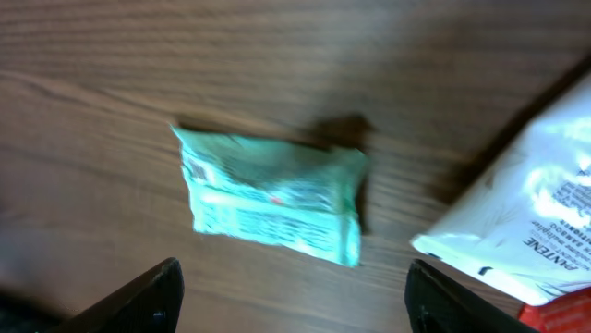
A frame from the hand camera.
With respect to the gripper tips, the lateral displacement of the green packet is 11 millimeters to the left.
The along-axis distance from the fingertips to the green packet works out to 73 millimeters.
